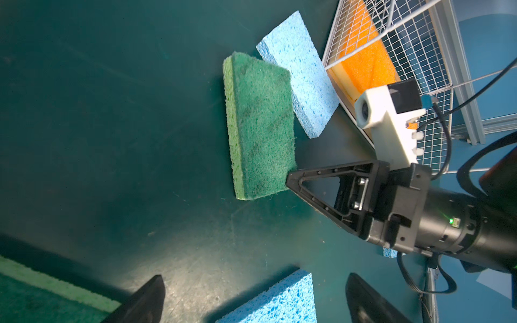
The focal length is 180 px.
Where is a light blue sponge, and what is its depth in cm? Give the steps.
Pixel: (299, 75)
Endpoints: (276, 27), (329, 119)
Size in pixels = sqrt((329 - 276)^2 + (119 - 27)^2) = 106 px
Actual size ≈ 11.6 cm
Depth = focal length * actual size / size in pixels = 180 * 11.6 / 106 = 19.7 cm
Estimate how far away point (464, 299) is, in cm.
51.7
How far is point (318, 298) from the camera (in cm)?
23.3
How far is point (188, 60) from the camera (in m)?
0.150
